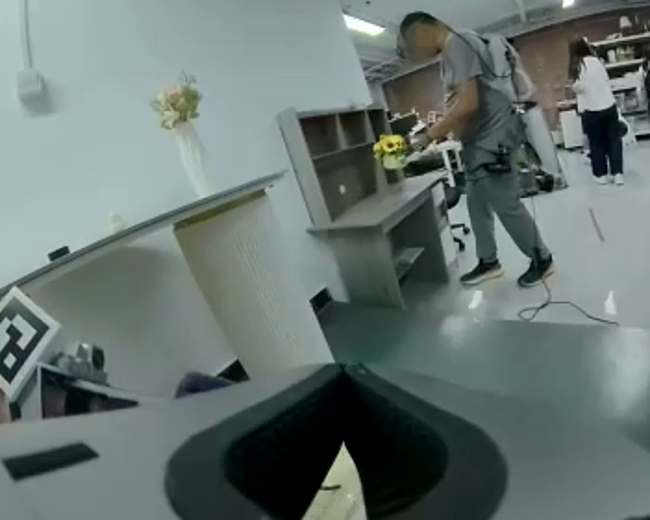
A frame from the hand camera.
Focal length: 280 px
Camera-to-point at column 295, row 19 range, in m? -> 1.31
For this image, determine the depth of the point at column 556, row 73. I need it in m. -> 3.44
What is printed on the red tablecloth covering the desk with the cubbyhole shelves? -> There is no red tablecloth on that desk; its greyish surface is uncovered.
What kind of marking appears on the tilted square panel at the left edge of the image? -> A black-and-white blocky pattern
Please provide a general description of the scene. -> The image shows a tilted view of a bright indoor space with pale walls and a glossy floor, with dark gripper parts in the foreground. Flowers decorate a ledge on the left and a desk with open compartments near the middle. People are standing on the right side, with stocked shelves in the background.
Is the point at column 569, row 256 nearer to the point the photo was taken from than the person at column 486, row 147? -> No.
